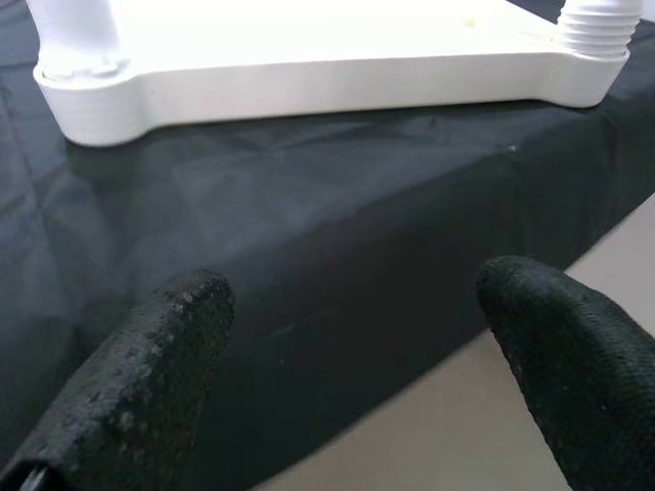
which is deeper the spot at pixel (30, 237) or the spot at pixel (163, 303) The spot at pixel (30, 237)
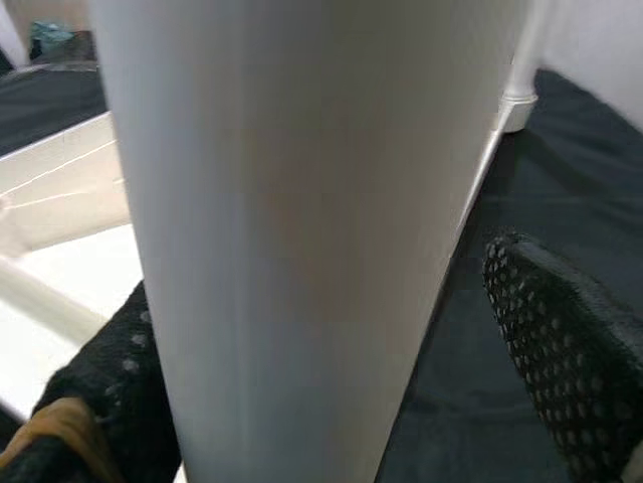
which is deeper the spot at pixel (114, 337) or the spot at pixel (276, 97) The spot at pixel (114, 337)
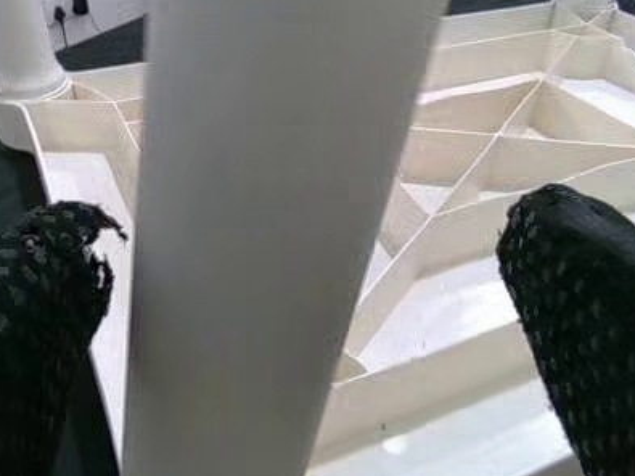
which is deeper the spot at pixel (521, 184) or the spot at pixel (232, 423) The spot at pixel (521, 184)
